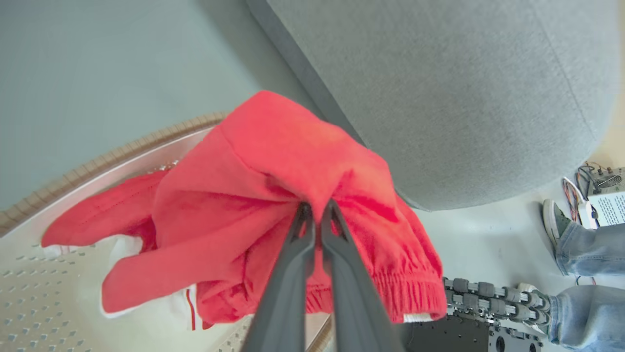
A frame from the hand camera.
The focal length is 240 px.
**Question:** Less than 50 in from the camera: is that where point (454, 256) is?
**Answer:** Yes

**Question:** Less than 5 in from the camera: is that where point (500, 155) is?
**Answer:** No

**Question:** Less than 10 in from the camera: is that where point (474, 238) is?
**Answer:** No

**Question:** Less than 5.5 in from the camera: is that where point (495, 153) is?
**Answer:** No

